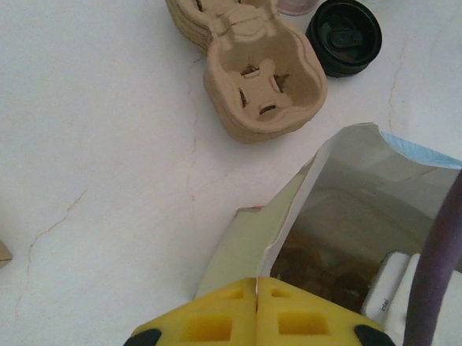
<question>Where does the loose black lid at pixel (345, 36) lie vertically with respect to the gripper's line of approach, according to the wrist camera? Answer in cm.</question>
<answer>Up: 6.4cm.</answer>
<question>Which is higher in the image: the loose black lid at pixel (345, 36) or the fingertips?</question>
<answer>The loose black lid at pixel (345, 36).</answer>
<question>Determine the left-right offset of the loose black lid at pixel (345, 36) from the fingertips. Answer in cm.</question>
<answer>Right: 11.1cm.</answer>
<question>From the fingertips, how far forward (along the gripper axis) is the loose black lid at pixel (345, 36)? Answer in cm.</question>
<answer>About 35.5cm.</answer>
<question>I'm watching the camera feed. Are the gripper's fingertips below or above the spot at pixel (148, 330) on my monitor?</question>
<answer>Above.</answer>
